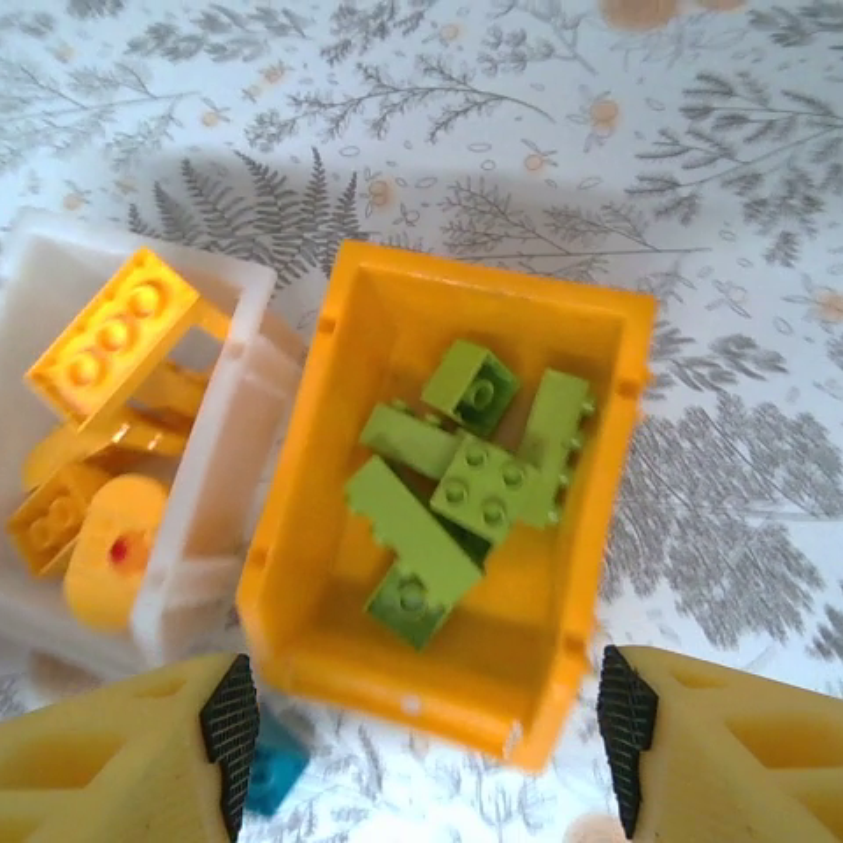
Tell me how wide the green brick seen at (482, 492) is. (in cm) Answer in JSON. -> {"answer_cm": 3.2}
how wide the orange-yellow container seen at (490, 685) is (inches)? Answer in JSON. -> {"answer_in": 4.6}
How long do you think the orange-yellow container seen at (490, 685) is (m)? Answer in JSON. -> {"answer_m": 0.178}
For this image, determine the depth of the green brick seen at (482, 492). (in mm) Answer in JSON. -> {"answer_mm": 261}
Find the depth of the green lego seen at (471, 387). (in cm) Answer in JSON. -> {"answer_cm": 29.3}
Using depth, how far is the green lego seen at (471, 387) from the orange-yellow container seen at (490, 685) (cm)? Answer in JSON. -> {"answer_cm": 12.4}
